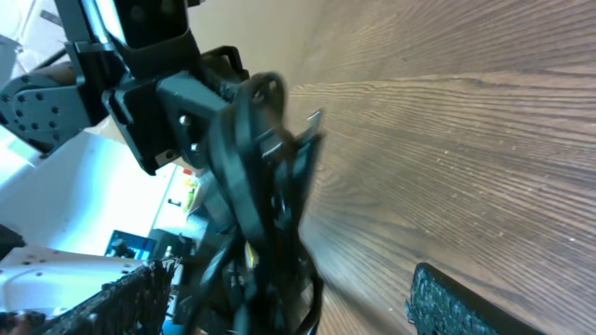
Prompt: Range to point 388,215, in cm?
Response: 33.7 centimeters.

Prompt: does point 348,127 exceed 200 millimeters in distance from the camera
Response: Yes.

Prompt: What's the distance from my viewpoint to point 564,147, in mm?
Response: 205 millimeters.

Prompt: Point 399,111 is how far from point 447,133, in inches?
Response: 3.9 inches.

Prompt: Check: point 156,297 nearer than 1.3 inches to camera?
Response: No.

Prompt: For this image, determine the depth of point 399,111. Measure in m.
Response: 0.393 meters.

